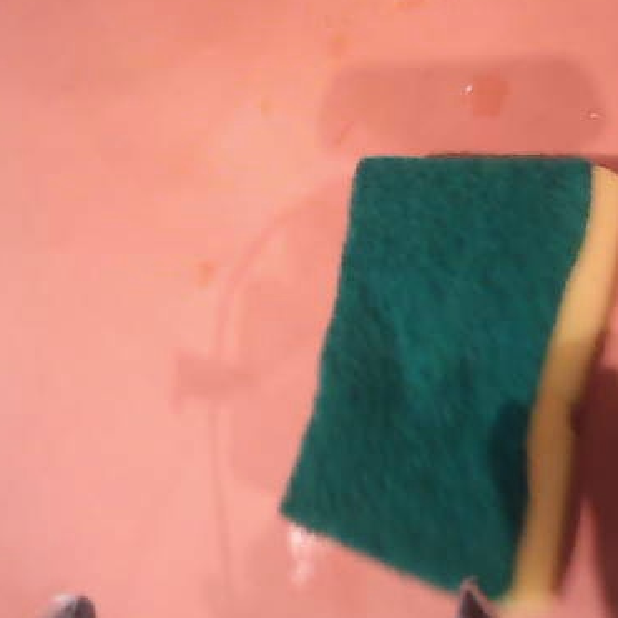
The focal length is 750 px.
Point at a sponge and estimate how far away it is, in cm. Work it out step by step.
Location: (434, 464)
Edges: (413, 573), (492, 157)
Size in the image = √((492 - 413)² + (573 - 157)²) = 423 px
Real size ≈ 10.3 cm
Depth = focal length · real size / size in the image = 750 · 10.3 / 423 = 18.3 cm
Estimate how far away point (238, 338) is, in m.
0.271
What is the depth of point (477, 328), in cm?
18.3
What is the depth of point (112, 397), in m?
0.308
